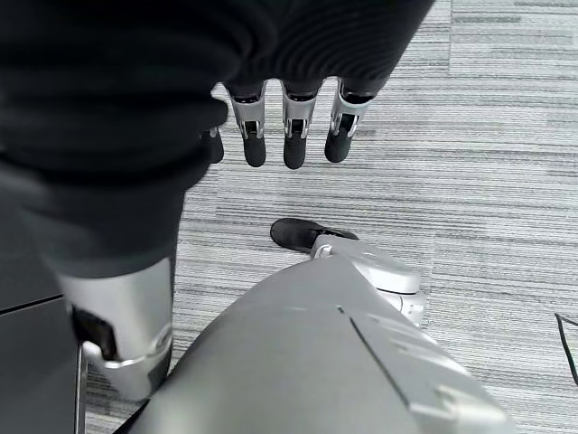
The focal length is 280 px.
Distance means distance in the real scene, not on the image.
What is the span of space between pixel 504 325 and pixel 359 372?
0.598 m

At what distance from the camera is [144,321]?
0.236ft

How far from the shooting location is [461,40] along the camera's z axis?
1.718 feet

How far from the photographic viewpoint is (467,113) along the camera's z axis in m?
0.520

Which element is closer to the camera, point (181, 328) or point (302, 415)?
point (302, 415)

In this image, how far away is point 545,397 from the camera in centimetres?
50.0

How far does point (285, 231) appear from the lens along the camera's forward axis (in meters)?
0.562

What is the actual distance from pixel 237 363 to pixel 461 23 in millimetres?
712

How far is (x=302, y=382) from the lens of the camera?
0.073 metres

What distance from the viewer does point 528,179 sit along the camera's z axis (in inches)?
19.80

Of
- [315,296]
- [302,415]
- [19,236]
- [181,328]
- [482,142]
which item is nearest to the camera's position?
[302,415]

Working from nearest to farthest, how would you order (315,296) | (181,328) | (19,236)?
1. (315,296)
2. (19,236)
3. (181,328)

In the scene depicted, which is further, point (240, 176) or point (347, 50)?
point (240, 176)

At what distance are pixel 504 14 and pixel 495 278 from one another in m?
0.484

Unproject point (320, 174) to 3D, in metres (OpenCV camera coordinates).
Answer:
(0.090, -0.115, 0.566)

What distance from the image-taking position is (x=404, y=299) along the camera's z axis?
0.964 ft

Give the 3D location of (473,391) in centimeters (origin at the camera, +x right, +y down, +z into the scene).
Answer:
(5.5, 4.4, 7.9)

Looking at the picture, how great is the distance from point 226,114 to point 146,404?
92 mm

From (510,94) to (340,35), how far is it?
632mm

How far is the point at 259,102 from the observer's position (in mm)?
147

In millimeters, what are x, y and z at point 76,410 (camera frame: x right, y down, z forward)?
(-281, 253, 401)

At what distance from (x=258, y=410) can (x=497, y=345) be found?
2.044 feet

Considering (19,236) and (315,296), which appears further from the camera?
(19,236)
